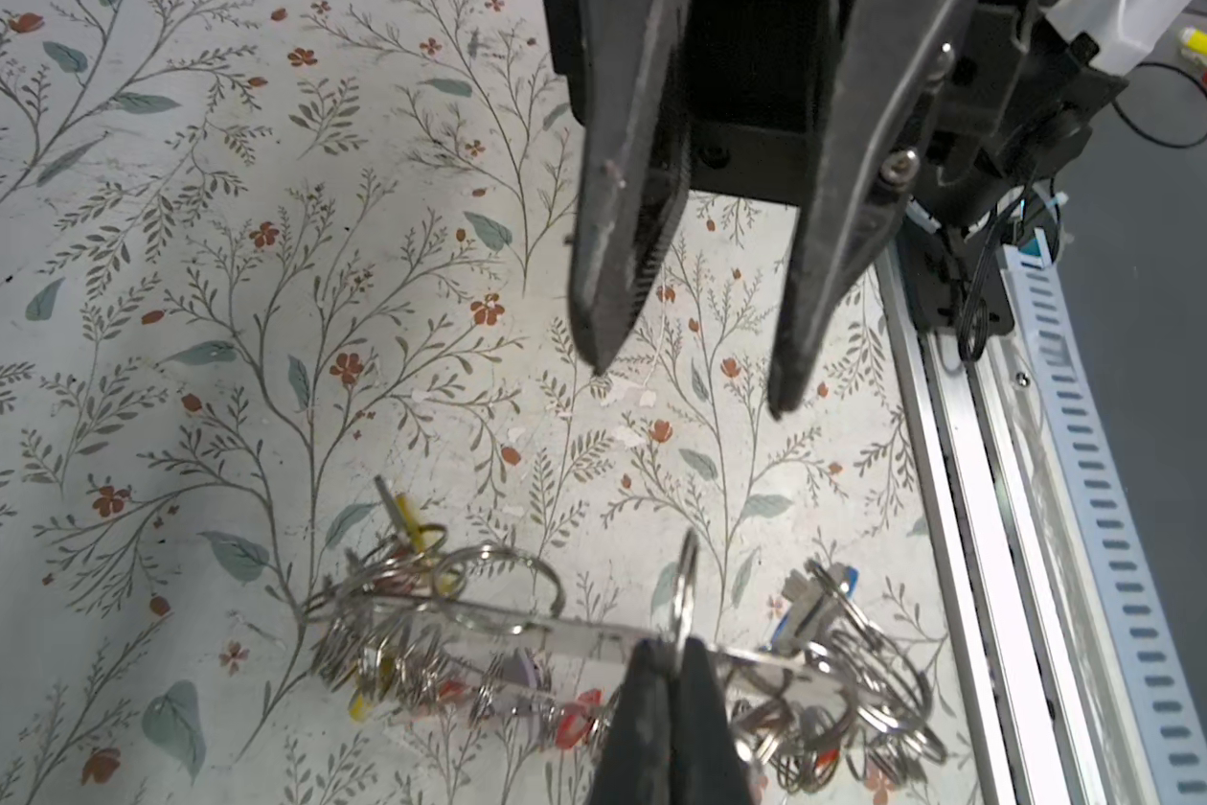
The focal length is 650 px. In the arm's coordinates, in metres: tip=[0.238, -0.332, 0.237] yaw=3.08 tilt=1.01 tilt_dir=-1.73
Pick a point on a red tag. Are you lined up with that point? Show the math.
Red tag: at (574, 729)
Spot straight below the gripper: (577, 708)
Gap right in the picture ≈ -0.001 m
Gap up in the picture ≈ -0.008 m
Picture right, in the arm's axes = (cos(yaw), sin(yaw)) = (cos(3.08), sin(3.08)) = (-0.998, 0.062)
Picture up, in the arm's axes = (-sin(yaw), cos(yaw)) = (-0.062, -0.998)
Move = gap right * picture right + gap up * picture up = -0.001 * (-0.998, 0.062) + (-0.008) * (-0.062, -0.998) = (0.001, 0.008) m
New position = tip + move = (0.238, -0.332) + (0.001, 0.008) = (0.239, -0.324) m
Length of the move = sqrt(0.001^2 + 0.008^2) = 0.008 m
Lined up (within 0.02 m)? 0.008 < 0.02, so yes
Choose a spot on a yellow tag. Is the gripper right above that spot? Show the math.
Yellow tag: at (361, 704)
Spot straight below the gripper: (577, 708)
Gap right in the picture ≈ -0.089 m
Gap up in the picture ≈ 0.002 m
Picture right, in the arm's axes = (cos(yaw), sin(yaw)) = (cos(3.08), sin(3.08)) = (-0.998, 0.062)
Picture up, in the arm's axes = (-sin(yaw), cos(yaw)) = (-0.062, -0.998)
Move = gap right * picture right + gap up * picture up = -0.089 * (-0.998, 0.062) + 0.002 * (-0.062, -0.998) = (0.089, -0.008) m
New position = tip + move = (0.238, -0.332) + (0.089, -0.008) = (0.327, -0.340) m
Length of the move = sqrt(0.089^2 + (-0.008)^2) = 0.089 m
Lined up (within 0.02 m)? 0.089 >= 0.02, so no
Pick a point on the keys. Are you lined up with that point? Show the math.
Keys: at (825, 721)
Spot straight below the gripper: (577, 708)
Gap right in the picture ≈ 0.116 m
Gap up in the picture ≈ -0.006 m
Picture right, in the arm's axes = (cos(yaw), sin(yaw)) = (cos(3.08), sin(3.08)) = (-0.998, 0.062)
Picture up, in the arm's axes = (-sin(yaw), cos(yaw)) = (-0.062, -0.998)
Move = gap right * picture right + gap up * picture up = 0.116 * (-0.998, 0.062) + (-0.006) * (-0.062, -0.998) = (-0.115, 0.013) m
New position = tip + move = (0.238, -0.332) + (-0.115, 0.013) = (0.123, -0.319) m
Length of the move = sqrt((-0.115)^2 + 0.013^2) = 0.116 m
Lined up (within 0.02 m)? 0.116 >= 0.02, so no
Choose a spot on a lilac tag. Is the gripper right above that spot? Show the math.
Lilac tag: at (518, 671)
Spot straight below the gripper: (577, 708)
Gap right in the picture ≈ -0.026 m
Gap up in the picture ≈ 0.013 m
Picture right, in the arm's axes = (cos(yaw), sin(yaw)) = (cos(3.08), sin(3.08)) = (-0.998, 0.062)
Picture up, in the arm's axes = (-sin(yaw), cos(yaw)) = (-0.062, -0.998)
Move = gap right * picture right + gap up * picture up = -0.026 * (-0.998, 0.062) + 0.013 * (-0.062, -0.998) = (0.025, -0.015) m
New position = tip + move = (0.238, -0.332) + (0.025, -0.015) = (0.263, -0.347) m
Length of the move = sqrt(0.025^2 + (-0.015)^2) = 0.029 m
Lined up (within 0.02 m)? 0.029 >= 0.02, so no
